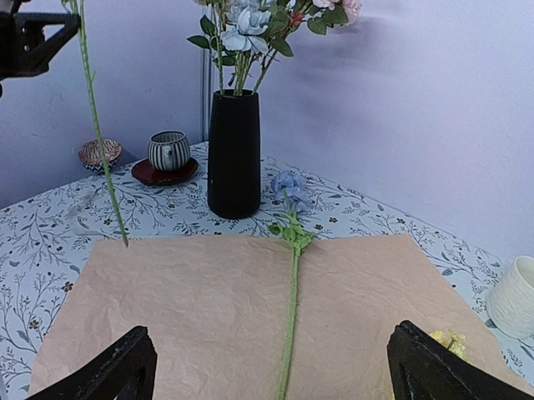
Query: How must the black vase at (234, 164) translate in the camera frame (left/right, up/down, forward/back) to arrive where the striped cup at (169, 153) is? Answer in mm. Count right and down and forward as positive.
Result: -153, -40, 119
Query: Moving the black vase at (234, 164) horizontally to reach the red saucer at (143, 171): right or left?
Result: left
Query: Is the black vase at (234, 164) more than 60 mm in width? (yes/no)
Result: yes
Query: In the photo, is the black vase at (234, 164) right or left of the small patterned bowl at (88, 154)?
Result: right
